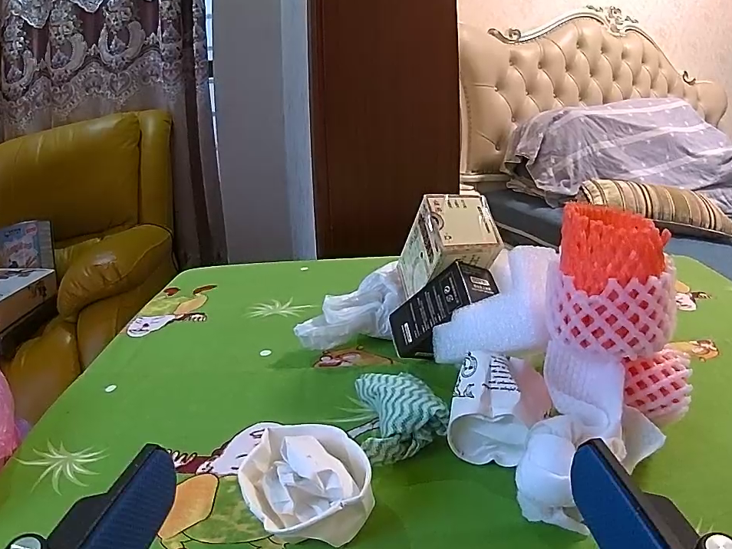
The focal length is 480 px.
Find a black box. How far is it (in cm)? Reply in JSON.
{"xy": [441, 307], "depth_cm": 34.3}
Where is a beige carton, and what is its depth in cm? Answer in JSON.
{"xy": [449, 241], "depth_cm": 32.7}
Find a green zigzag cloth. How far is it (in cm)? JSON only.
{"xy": [399, 418], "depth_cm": 27.6}
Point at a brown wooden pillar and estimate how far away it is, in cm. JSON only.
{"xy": [384, 38], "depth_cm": 74.3}
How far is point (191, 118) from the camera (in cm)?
158.4
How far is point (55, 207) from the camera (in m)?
1.284
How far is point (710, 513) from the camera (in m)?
0.210
